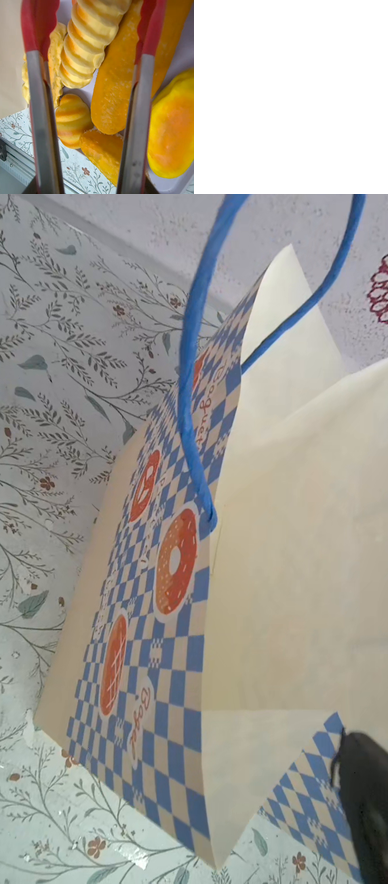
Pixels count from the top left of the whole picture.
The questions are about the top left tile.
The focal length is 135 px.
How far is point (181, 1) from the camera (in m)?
0.110
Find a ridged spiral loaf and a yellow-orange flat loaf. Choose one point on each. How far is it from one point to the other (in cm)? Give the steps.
Ridged spiral loaf: pixel (93, 33), depth ≈ 12.4 cm
Yellow-orange flat loaf: pixel (181, 121), depth ≈ 13.4 cm
Offset in the image plane ≈ 11.7 cm
Depth offset = 13.4 - 12.4 = 1.0 cm
Distance = √(offset in the image plane² + depth offset²) = √(11.7² + 1.0²) = 11.7 cm
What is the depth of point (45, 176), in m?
0.060
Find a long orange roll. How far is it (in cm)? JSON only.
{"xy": [114, 87], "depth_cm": 14.1}
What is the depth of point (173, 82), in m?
0.139
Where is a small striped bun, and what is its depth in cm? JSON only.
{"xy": [72, 119], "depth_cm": 20.8}
